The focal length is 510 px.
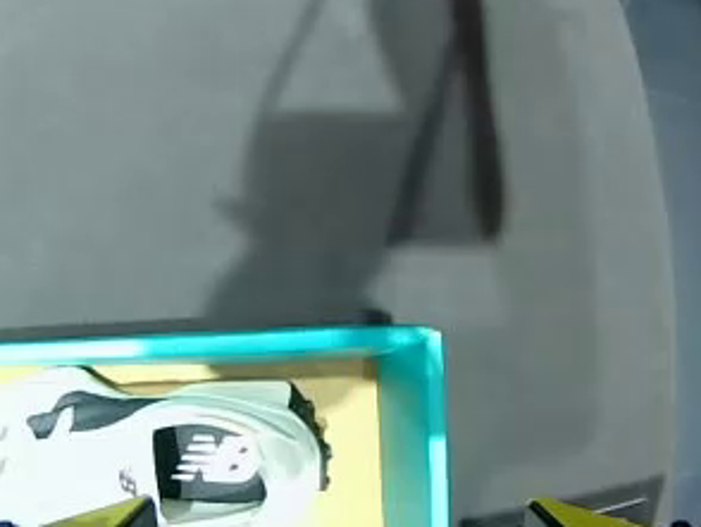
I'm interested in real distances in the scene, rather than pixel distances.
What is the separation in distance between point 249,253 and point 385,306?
106 millimetres

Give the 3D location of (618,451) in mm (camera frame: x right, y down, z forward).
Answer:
(238, 161, 379)

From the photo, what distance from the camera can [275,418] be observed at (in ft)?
0.888

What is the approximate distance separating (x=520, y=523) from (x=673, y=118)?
145.3 centimetres

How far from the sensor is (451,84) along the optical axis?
396mm

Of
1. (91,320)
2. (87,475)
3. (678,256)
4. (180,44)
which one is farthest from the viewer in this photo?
(678,256)

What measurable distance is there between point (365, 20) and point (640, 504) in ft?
1.640

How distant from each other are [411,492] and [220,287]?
19.4 cm

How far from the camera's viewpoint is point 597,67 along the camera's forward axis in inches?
16.52

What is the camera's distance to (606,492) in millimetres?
373

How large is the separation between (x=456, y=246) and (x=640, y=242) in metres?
0.182

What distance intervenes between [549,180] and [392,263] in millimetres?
155

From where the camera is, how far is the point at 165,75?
369 millimetres

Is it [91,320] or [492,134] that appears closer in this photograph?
[91,320]

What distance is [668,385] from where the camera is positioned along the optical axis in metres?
0.392

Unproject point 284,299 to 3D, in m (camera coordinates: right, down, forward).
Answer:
(-0.047, 0.025, 0.360)

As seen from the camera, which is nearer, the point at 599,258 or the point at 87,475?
the point at 87,475

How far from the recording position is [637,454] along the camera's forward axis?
381 millimetres

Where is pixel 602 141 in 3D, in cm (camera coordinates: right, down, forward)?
(22.5, -11.6, 41.0)

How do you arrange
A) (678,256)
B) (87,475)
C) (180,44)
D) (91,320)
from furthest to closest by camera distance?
(678,256)
(180,44)
(91,320)
(87,475)

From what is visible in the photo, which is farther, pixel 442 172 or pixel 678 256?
pixel 678 256

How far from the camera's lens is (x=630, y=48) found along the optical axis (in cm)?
43.0

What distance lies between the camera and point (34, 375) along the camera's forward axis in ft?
1.040
